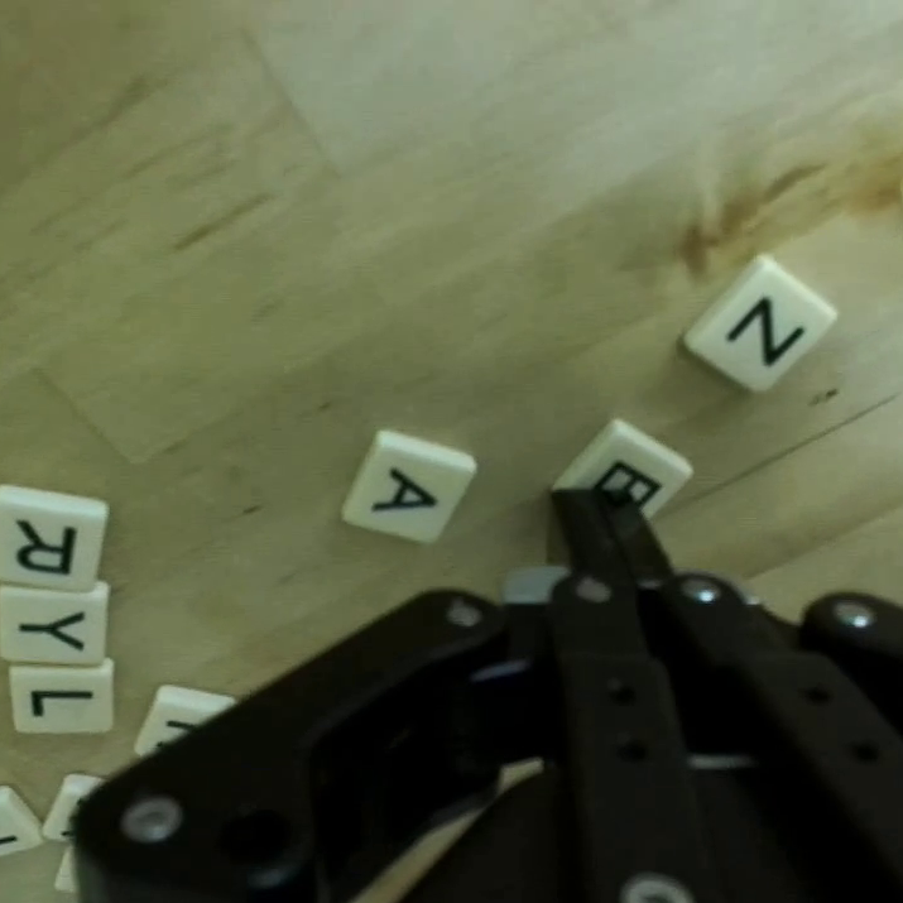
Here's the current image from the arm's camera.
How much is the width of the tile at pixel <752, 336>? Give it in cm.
1.9 centimeters
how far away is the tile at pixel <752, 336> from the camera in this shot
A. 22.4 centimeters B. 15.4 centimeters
B.
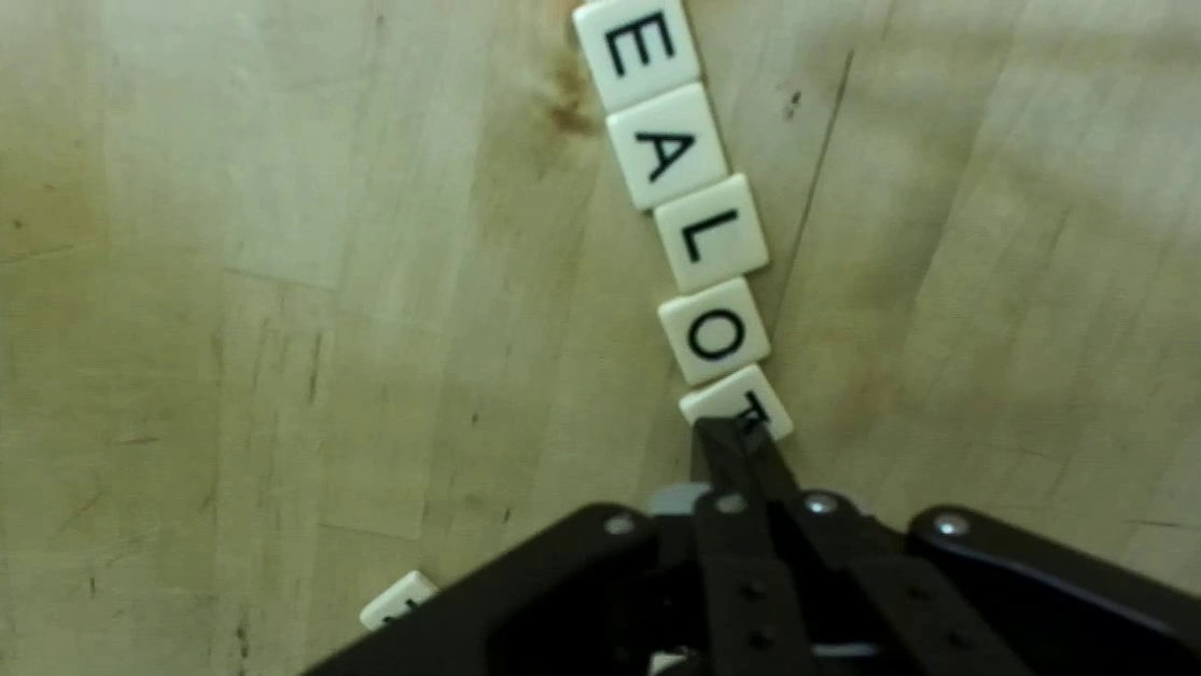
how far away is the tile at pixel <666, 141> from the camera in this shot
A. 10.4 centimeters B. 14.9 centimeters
B.
